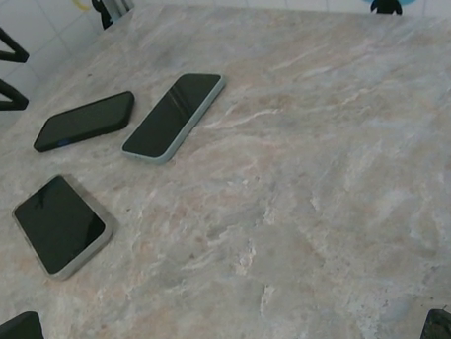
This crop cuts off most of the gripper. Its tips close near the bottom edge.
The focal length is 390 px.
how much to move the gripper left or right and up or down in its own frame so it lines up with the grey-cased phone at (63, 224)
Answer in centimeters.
left by 17.6 centimeters, down by 13.8 centimeters
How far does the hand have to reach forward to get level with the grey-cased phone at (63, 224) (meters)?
0.277 meters
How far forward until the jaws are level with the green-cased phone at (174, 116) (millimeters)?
388 millimeters
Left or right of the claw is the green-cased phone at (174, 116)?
left
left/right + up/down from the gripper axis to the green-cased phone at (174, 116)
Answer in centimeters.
left by 6.8 centimeters, down by 5.1 centimeters
